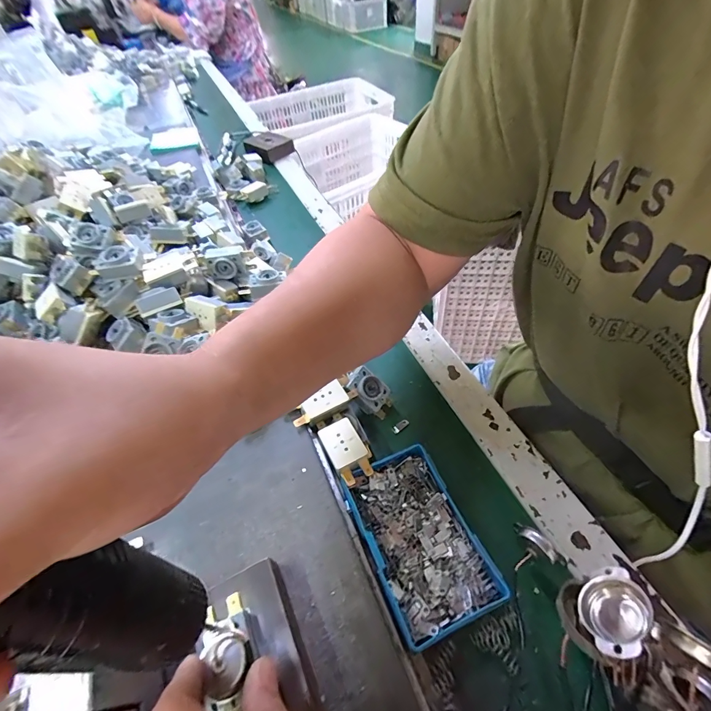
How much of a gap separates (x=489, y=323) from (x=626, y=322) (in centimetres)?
89.7

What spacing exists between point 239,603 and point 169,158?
2.336ft

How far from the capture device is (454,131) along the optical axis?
0.730ft

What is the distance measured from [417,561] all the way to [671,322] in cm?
21.5

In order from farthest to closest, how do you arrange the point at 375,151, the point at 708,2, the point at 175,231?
the point at 375,151, the point at 175,231, the point at 708,2

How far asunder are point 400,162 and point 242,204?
0.43 meters

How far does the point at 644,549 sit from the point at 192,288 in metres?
0.44

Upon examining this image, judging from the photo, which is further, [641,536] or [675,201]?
[641,536]

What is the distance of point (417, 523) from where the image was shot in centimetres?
27.0

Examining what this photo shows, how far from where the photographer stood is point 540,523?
0.888 ft

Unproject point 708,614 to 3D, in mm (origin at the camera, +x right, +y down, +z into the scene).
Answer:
(243, 178, 252)

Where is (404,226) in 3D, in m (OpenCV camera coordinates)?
(0.035, -0.091, 0.258)

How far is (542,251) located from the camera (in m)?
0.26

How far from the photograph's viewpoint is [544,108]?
19.6cm

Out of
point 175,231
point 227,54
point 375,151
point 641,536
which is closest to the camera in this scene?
point 641,536

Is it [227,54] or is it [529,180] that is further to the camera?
[227,54]

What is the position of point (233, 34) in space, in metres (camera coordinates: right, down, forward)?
(-0.503, -1.325, 1.512)

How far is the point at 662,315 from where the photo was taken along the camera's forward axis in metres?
0.20

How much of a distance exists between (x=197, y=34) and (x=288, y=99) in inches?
14.91

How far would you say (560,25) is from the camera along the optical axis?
0.573 ft

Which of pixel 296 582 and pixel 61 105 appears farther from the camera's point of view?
pixel 61 105

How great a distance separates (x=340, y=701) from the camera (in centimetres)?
19.8

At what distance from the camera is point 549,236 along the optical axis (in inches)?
9.55
